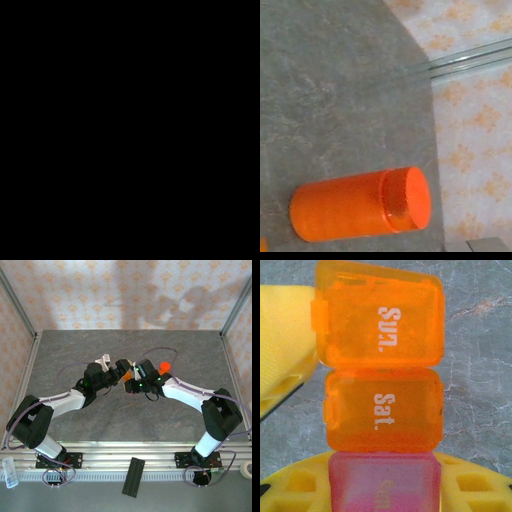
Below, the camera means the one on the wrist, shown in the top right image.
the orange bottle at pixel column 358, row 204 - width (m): 0.049
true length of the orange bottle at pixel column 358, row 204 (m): 0.119
